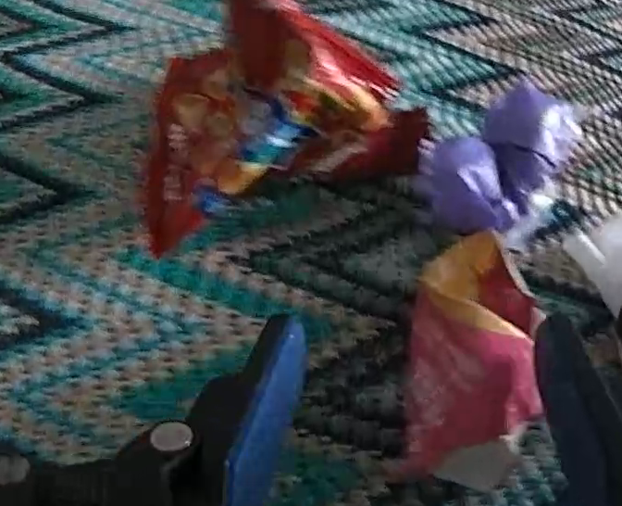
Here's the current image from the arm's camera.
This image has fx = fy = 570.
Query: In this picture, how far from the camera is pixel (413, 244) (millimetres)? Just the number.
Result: 176
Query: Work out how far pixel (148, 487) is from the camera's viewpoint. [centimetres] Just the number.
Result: 7.3
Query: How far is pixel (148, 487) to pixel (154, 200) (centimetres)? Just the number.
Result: 9.4
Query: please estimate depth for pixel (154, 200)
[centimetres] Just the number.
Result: 15.2
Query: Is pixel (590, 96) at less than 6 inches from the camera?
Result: No.
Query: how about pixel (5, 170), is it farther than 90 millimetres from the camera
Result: Yes.
